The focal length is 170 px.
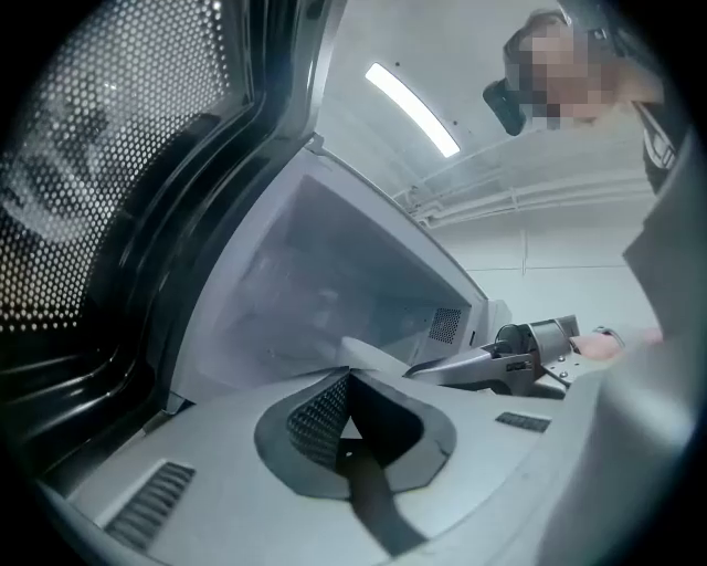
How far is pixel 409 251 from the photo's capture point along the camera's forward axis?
6.79 inches

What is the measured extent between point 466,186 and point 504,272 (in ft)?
4.70

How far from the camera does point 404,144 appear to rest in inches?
79.23

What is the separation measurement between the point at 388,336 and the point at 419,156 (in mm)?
2853

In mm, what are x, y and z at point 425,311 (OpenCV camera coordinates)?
(136, 52, 299)

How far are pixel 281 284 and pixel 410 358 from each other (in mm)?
310

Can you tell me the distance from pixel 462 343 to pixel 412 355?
0.295 ft

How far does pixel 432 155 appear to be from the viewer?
6.478 ft

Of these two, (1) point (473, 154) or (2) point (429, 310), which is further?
(1) point (473, 154)

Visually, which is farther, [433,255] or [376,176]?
[376,176]

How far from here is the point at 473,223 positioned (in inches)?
90.68

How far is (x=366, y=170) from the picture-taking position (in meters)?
2.77

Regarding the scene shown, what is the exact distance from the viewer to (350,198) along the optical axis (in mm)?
140

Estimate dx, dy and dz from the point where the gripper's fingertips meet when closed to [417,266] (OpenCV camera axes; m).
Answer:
(0.070, -0.074, 0.088)

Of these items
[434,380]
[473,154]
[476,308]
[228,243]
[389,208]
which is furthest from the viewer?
[473,154]

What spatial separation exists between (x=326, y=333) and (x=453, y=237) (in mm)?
2888

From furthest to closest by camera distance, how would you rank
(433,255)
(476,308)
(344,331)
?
(344,331) → (476,308) → (433,255)

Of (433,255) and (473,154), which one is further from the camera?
(473,154)

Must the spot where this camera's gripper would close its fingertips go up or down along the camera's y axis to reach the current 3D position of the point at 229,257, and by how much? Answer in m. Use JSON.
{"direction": "up", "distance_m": 0.071}

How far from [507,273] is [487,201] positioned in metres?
0.94

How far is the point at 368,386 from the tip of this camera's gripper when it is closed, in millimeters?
30

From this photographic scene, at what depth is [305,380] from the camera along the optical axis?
0.268 ft

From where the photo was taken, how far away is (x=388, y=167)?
2.52 meters

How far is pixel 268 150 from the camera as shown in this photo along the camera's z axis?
77mm

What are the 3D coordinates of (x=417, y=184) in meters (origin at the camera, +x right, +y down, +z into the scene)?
(1.101, -1.741, 2.558)

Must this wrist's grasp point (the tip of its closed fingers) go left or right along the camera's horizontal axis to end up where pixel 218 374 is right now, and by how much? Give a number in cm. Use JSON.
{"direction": "left", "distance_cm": 11.0}

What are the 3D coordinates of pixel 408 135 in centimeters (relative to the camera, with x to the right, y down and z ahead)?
(77.7, -212.6, 186.1)
